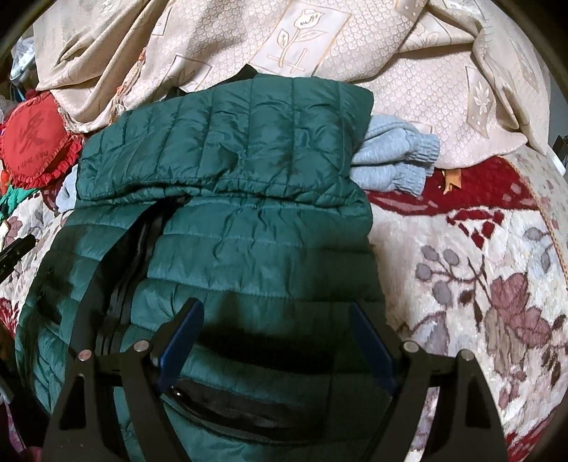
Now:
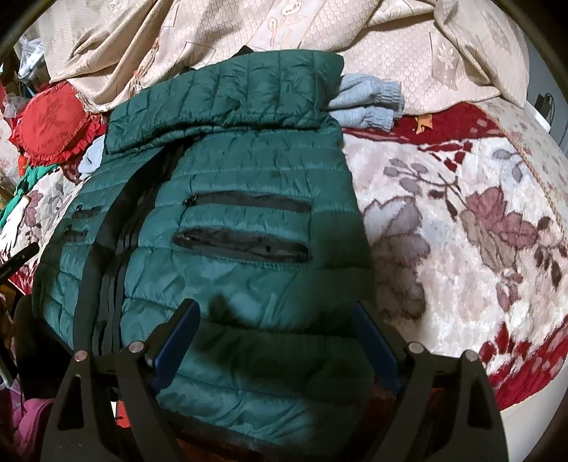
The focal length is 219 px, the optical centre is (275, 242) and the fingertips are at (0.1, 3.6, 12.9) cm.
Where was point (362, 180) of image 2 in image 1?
[391, 292]
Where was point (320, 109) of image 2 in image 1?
[346, 177]
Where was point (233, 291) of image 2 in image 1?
out of view
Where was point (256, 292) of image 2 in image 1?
out of view
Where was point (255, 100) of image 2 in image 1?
[259, 157]
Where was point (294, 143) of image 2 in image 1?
[314, 241]
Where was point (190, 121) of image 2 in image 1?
[170, 182]
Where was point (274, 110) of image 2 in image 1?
[286, 179]
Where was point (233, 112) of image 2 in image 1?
[227, 173]
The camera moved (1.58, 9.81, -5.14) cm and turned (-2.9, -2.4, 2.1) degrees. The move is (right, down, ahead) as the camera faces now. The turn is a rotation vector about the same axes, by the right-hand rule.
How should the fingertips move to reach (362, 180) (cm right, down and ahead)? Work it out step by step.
Same point in image 1: (391, 292)
Lens distortion: too large to triangulate
Depth ~ 21.9 cm
Right of the camera ~ 9.5 cm
Down from the camera ~ -6.8 cm
Offset = (right, down, depth) - fingertips = (9.5, -6.8, 21.9) - (0.1, 3.6, 12.9) = (9.4, -10.4, 9.0) cm
Between the fingers? no
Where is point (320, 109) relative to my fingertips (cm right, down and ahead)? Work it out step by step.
Same point in image 1: (346, 177)
Lens distortion: too large to triangulate
Depth ~ 24.3 cm
Right of the camera ~ 6.0 cm
Down from the camera ~ -17.4 cm
Offset = (right, down, depth) - fingertips = (6.0, -17.4, 24.3) - (0.1, 3.6, 12.9) = (5.9, -21.0, 11.4) cm
Between the fingers? no
